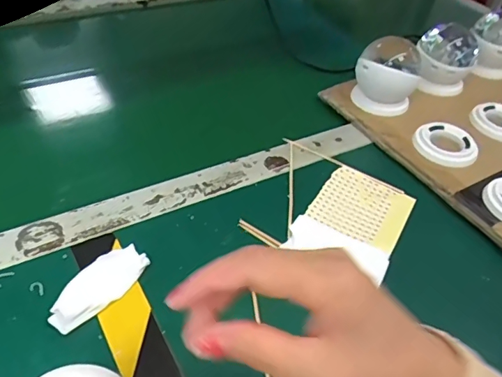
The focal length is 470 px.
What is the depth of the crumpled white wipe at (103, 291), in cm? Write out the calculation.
Opposite edges: (51, 325), (144, 253)
True size ≈ 9.4 cm
Size in pixels = √((144 - 51)² + (325 - 253)²) = 118 px
Distance from the camera = focal length · true size / size in pixels = 470 · 9.4 / 118 = 37.4 cm
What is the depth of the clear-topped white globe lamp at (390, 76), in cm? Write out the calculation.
Opposite edges: (386, 36), (386, 116)
True size ≈ 10.2 cm
Size in pixels = 116 - 36 = 80 px
Distance from the camera = focal length · true size / size in pixels = 470 · 10.2 / 80 = 59.9 cm
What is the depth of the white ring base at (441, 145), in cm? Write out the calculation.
Opposite edges: (414, 132), (477, 157)
True size ≈ 7.9 cm
Size in pixels = √((477 - 414)² + (157 - 132)²) = 68 px
Distance from the camera = focal length · true size / size in pixels = 470 · 7.9 / 68 = 54.6 cm
